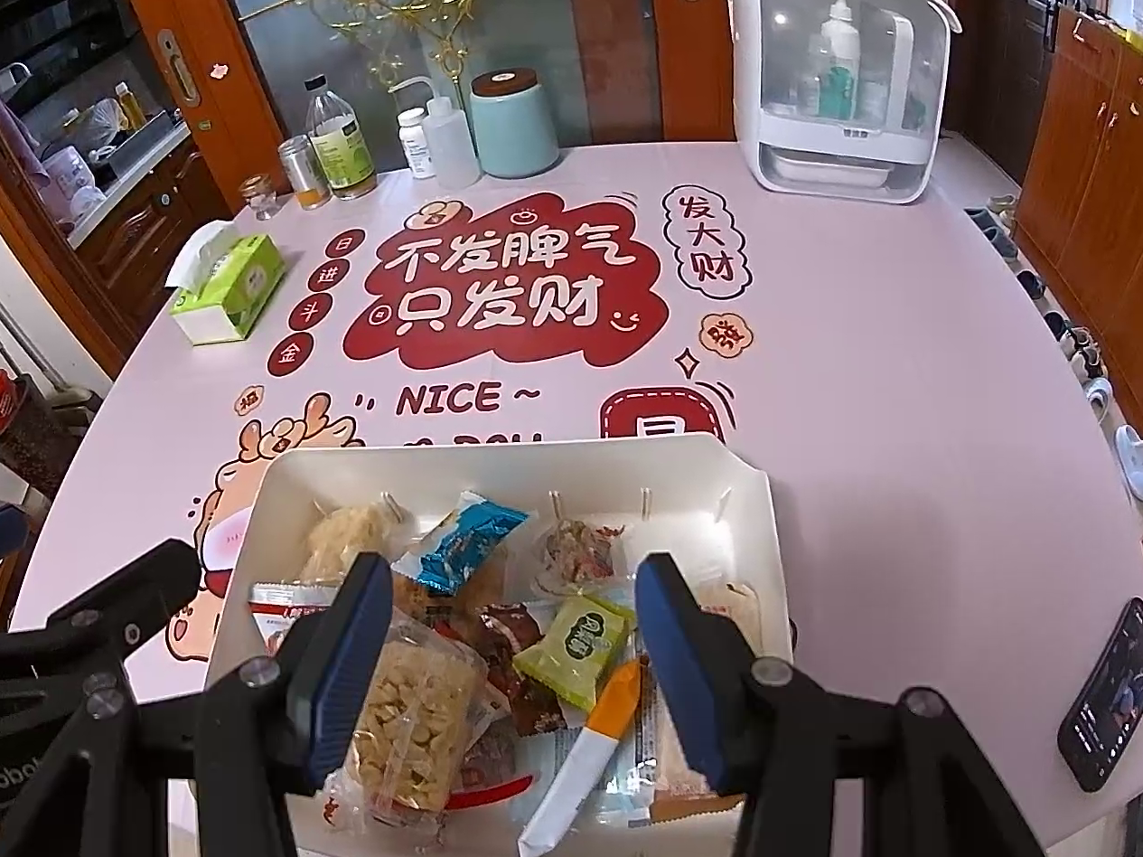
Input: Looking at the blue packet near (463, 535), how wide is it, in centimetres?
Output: 3.4 cm
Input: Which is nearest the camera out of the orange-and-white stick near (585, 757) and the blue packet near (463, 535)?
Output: the orange-and-white stick
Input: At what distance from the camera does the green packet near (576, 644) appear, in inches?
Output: 10.7 in
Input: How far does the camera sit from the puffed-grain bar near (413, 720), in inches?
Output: 9.4 in
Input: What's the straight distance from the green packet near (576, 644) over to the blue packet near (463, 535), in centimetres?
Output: 9.0 cm
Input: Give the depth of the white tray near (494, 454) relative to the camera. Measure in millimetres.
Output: 336 mm
